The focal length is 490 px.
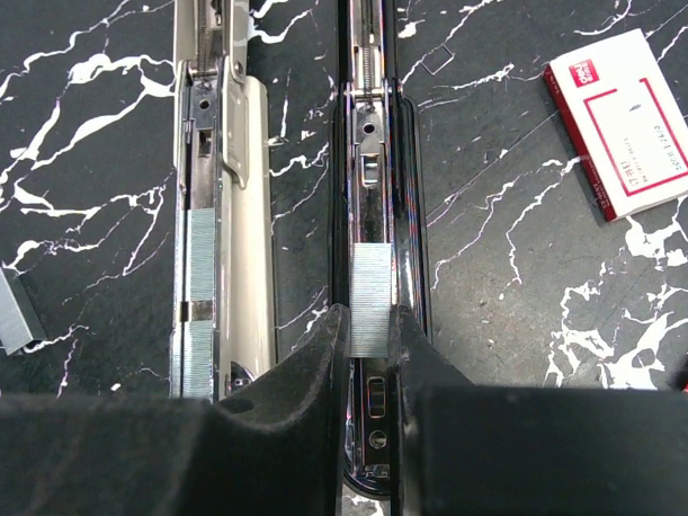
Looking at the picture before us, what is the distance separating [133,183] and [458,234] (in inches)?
5.61

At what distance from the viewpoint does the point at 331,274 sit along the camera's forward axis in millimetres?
192

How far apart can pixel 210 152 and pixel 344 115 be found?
0.173 ft

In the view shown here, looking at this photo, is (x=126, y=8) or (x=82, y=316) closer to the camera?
(x=82, y=316)

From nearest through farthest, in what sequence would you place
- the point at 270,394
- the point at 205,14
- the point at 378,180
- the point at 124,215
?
the point at 270,394
the point at 378,180
the point at 205,14
the point at 124,215

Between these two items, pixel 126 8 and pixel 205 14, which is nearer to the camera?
pixel 205 14

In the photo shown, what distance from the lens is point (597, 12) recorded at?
19.7 centimetres

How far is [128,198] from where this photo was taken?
0.222 metres

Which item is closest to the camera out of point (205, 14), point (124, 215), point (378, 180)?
point (378, 180)

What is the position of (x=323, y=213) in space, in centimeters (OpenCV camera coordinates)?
(-0.8, -1.8, 20.5)

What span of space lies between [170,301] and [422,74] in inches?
5.63

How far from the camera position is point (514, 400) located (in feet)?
0.107

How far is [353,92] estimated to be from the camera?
182 mm

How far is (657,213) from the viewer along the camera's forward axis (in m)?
0.180

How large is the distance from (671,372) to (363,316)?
0.398ft

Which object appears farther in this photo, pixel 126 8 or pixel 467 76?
pixel 126 8

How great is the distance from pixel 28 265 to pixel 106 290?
1.52 inches

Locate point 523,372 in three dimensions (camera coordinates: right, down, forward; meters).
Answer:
(0.069, 0.044, 0.180)

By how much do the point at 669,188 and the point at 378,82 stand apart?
116 millimetres

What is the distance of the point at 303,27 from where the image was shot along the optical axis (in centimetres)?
22.0

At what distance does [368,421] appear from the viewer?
0.156 metres

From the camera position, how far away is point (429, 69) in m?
0.206

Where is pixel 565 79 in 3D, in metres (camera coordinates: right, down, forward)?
(0.088, -0.071, 0.184)
